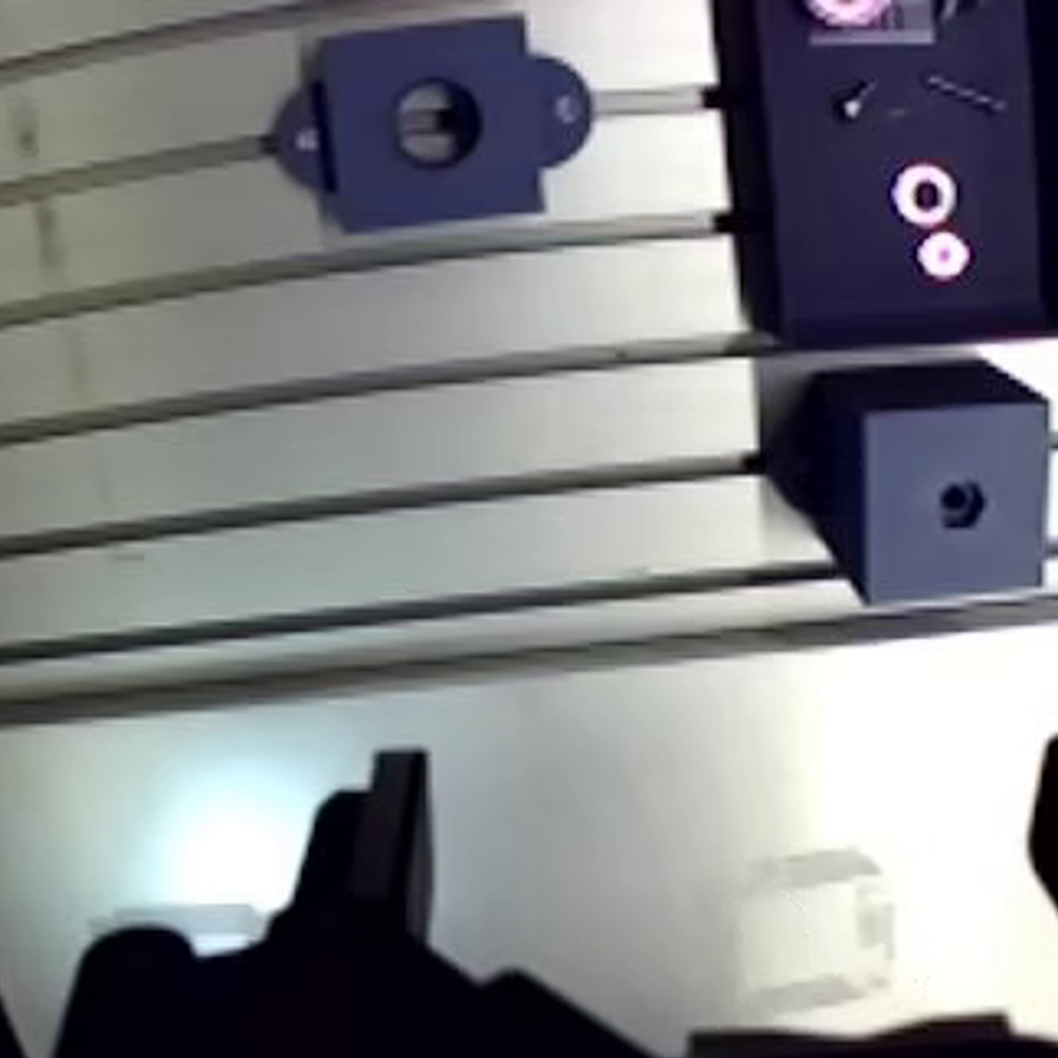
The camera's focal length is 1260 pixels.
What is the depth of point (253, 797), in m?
0.56
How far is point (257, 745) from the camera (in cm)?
54.5
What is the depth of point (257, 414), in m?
0.50
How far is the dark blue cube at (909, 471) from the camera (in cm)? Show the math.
Real size ≈ 8.9 cm
Edge pixels: (904, 368), (916, 601)
Size in the image = √((916 - 904)² + (601 - 368)²) = 233 px
Depth = focal length · real size / size in the image = 1260 · 8.9 / 233 = 48.1 cm
